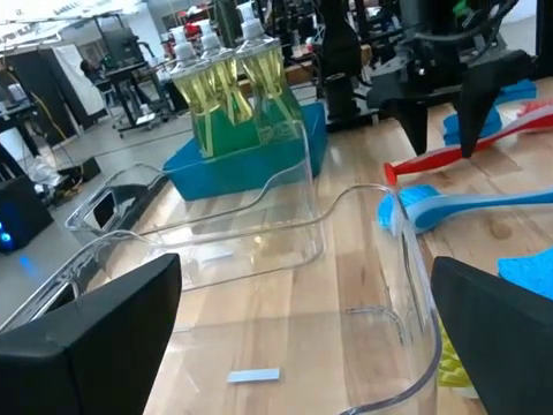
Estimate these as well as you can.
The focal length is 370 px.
[request] Camera-wise, the spot at (175, 376) or the spot at (366, 256), which is closer?
[reply] That's the spot at (175, 376).
[request] How far apart, point to point, are the spot at (72, 186) and the spot at (122, 382)?
[reply] 513.4 centimeters
[request] Please compare the spot at (206, 389) and the spot at (72, 186) and say which is nearer to the camera.
[reply] The spot at (206, 389), by the look of it.
[request] How far is the spot at (483, 336) to the spot at (366, 256)?
[reply] About 29.2 centimeters, straight-line.
[request] Say how far the spot at (360, 188) is from the spot at (206, 389).
[reply] Approximately 32.1 centimeters.
[request] Does the spot at (360, 188) sit beyond the 68 centimeters mark from the camera?
[reply] no
